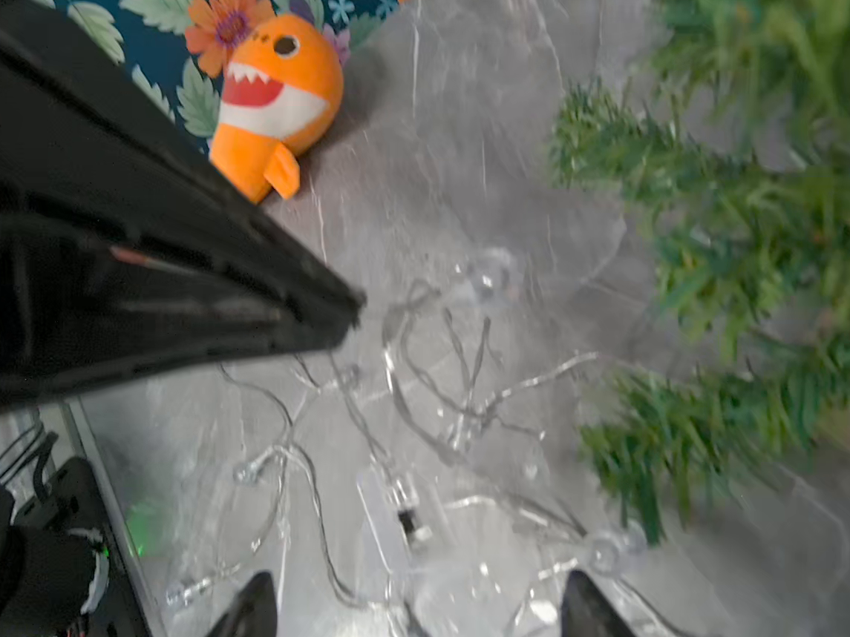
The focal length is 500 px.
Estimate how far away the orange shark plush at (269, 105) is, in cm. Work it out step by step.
Physical span ≈ 9.5 cm
Edge pixels: (224, 83), (323, 132)
Span in pixels = √((323 - 224)² + (132 - 83)²) = 110 px
Distance from the camera = focal length · physical span / span in pixels = 500 · 9.5 / 110 = 43.2 cm
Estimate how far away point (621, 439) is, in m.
0.157
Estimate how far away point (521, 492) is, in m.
0.288
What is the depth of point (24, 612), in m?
0.305
